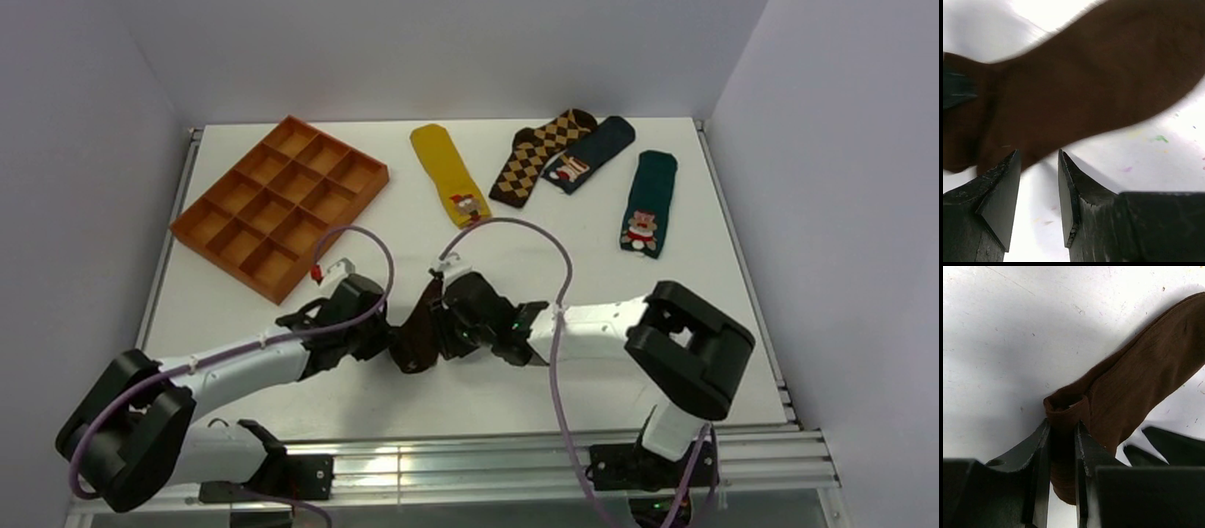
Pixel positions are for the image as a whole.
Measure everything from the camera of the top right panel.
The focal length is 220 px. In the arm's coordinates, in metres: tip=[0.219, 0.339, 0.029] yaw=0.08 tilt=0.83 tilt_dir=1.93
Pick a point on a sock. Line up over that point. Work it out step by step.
Sock: pixel (1085, 87)
Going straight down, the gripper lands at: (1046, 151)
Gap right in the image ≈ 0.030 m
Gap up in the image ≈ 0.048 m
Image right, in the arm's axes = (cos(yaw), sin(yaw)) = (cos(0.08), sin(0.08)) = (0.997, 0.080)
Image up, in the arm's axes = (-sin(yaw), cos(yaw)) = (-0.080, 0.997)
Move = gap right · image right + gap up · image up = 0.030 · (0.997, 0.080) + 0.048 · (-0.080, 0.997) = (0.026, 0.050) m
New position = tip + move = (0.219, 0.339) + (0.026, 0.050) = (0.245, 0.389) m
Distance to move = √(0.026² + 0.050²) = 0.056 m
Lined up to begin with (within 0.02 m)? 0.056 ≥ 0.02, so no
